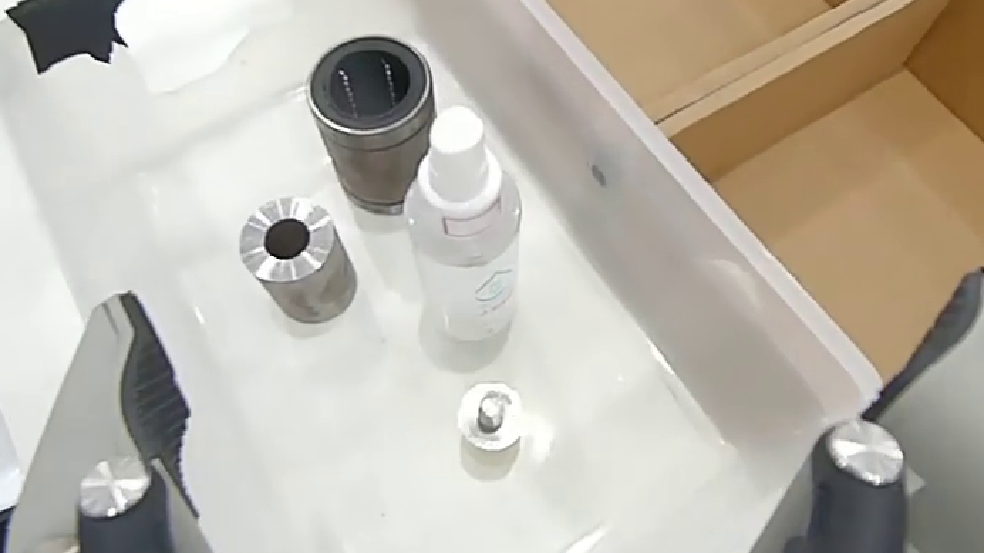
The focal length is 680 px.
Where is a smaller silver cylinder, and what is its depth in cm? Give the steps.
Pixel: (293, 249)
Edge pixels: (259, 207), (345, 307)
Span in the image = √((345 − 259)² + (307 − 207)²) = 132 px
Actual span ≈ 5.6 cm
Depth = focal length × actual span / span in the image = 680 × 5.6 / 132 = 28.8 cm
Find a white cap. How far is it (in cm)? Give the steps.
Pixel: (458, 135)
Edge pixels: (457, 105), (464, 202)
Span in the image = √((464 − 457)² + (202 − 105)²) = 97 px
Actual span ≈ 2.8 cm
Depth = focal length × actual span / span in the image = 680 × 2.8 / 97 = 19.6 cm
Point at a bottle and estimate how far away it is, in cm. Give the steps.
Pixel: (464, 208)
Edge pixels: (407, 223), (519, 223)
Span in the image = 519 − 407 = 112 px
Actual span ≈ 3.6 cm
Depth = focal length × actual span / span in the image = 680 × 3.6 / 112 = 21.9 cm
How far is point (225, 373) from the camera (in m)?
0.294
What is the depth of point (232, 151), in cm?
34.1
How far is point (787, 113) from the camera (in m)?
0.327
